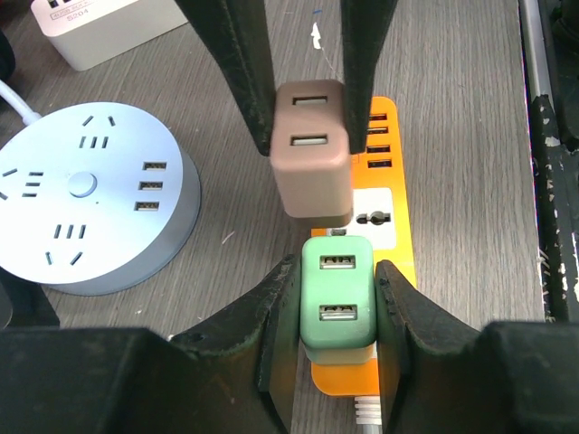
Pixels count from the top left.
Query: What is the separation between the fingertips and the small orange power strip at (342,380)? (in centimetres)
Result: I'd put it at 4.7cm.
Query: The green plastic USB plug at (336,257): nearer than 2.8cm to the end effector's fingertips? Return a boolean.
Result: true
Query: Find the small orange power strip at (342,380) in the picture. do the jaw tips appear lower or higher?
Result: In the picture, the jaw tips appear higher than the small orange power strip at (342,380).
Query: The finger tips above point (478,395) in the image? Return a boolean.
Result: True.
